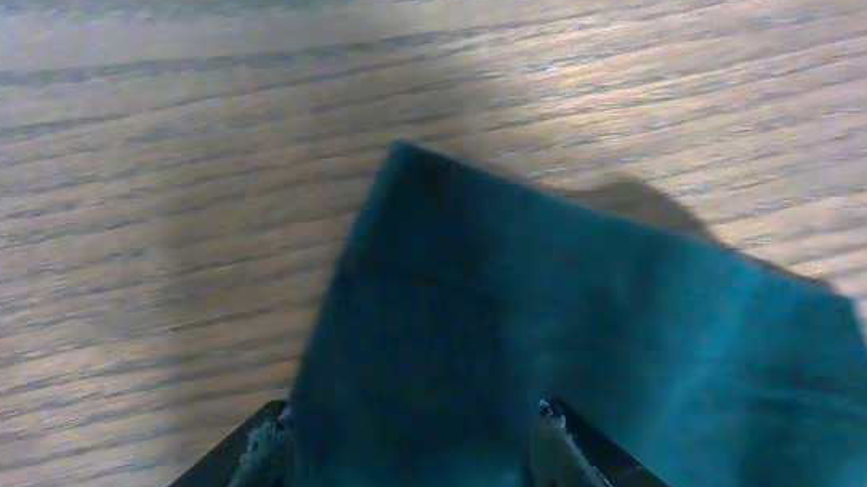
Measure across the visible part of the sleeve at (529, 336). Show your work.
Actual size ≈ 12.8 cm
Edge pixels: (311, 336), (864, 336)
Size in pixels = 864 - 311 = 553 px
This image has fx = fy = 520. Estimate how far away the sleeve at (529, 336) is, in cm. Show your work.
Distance from the camera = focal length * actual size / size in pixels = 520 * 12.8 / 553 = 12.0 cm
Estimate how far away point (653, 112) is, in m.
0.123
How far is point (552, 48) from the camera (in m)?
0.123
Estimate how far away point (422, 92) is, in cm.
12.1
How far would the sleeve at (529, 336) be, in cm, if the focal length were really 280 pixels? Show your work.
Distance from the camera = focal length * actual size / size in pixels = 280 * 12.8 / 553 = 6.5 cm
